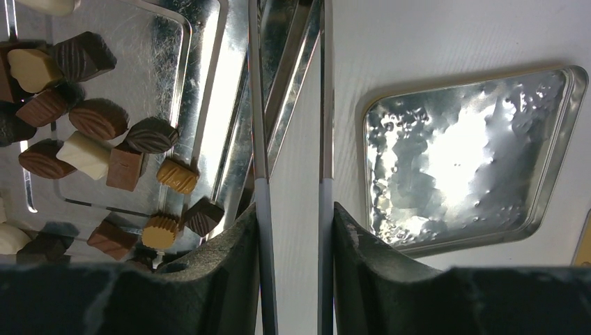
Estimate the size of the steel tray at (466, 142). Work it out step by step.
Actual size ≈ 19.2 cm
Opposite edges: (366, 182), (566, 149)
Size in the image = √((566 - 366)² + (182 - 149)²) = 203 px
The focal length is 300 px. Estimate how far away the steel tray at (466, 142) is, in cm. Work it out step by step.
Distance from the camera = focal length × actual size / size in the image = 300 × 19.2 / 203 = 28.4 cm
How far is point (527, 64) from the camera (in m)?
0.238
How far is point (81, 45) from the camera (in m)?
0.192
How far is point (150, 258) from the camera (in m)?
0.297
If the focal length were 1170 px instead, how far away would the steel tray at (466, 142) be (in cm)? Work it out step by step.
Distance from the camera = focal length × actual size / size in the image = 1170 × 19.2 / 203 = 110.7 cm
